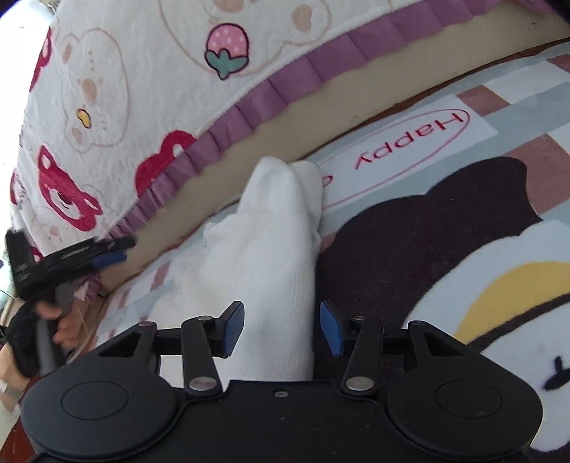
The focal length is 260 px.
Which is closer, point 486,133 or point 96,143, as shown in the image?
point 486,133

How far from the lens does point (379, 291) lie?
0.633ft

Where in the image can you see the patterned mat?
[534,117]

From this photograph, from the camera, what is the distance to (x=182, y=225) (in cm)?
52.4

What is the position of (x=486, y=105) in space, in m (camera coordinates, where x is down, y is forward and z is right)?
(-0.160, 0.197, 0.229)

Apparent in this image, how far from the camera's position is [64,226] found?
0.560 metres

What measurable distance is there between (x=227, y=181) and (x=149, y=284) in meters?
0.313

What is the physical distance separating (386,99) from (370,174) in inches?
5.34

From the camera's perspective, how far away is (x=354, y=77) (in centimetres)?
28.2

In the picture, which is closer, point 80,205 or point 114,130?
point 114,130

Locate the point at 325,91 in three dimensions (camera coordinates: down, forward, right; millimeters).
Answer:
(-208, 304, 58)

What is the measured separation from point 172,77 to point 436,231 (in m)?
0.370

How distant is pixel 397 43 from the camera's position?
0.757ft

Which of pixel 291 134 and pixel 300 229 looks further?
pixel 291 134

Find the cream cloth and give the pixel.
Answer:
[274, 256]

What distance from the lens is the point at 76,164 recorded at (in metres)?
0.405

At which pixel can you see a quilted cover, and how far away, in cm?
(143, 71), 27.8 cm

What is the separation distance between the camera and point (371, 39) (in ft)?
0.769

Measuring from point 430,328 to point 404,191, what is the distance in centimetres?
17.8

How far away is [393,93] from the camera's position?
0.957 feet

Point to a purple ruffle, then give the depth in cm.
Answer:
(321, 67), 27.5 cm
